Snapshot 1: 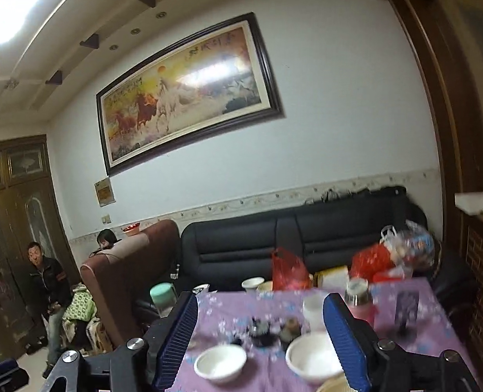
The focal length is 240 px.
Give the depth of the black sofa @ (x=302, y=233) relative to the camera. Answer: ~5.2 feet
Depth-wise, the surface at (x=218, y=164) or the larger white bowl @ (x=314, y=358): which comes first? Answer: the larger white bowl @ (x=314, y=358)
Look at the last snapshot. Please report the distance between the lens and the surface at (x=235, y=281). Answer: ~5.4 feet
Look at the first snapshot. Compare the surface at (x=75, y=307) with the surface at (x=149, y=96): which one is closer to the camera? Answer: the surface at (x=75, y=307)
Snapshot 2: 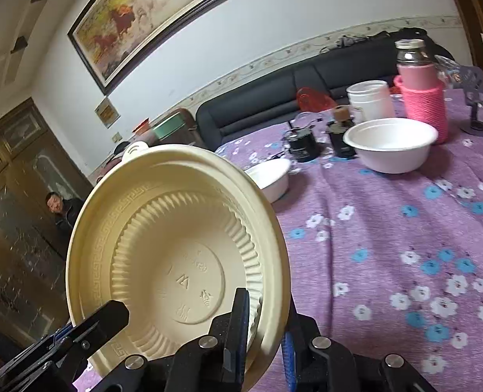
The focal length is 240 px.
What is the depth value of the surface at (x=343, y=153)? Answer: ~1.4 feet
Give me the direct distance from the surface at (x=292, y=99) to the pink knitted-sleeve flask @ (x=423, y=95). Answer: ~4.1 feet
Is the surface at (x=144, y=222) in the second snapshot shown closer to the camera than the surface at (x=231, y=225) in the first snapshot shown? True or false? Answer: true
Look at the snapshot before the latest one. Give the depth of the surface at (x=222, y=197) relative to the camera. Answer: ~6.6 feet
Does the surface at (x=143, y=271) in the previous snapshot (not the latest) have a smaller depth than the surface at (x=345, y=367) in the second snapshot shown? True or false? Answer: false
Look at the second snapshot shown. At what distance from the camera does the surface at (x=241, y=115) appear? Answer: ~5.3 feet
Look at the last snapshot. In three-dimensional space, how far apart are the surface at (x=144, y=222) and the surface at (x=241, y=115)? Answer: ~5.2 feet
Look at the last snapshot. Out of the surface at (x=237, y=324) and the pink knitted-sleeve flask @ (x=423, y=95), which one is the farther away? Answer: the pink knitted-sleeve flask @ (x=423, y=95)
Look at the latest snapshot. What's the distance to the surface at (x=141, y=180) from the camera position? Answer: ~0.5 feet
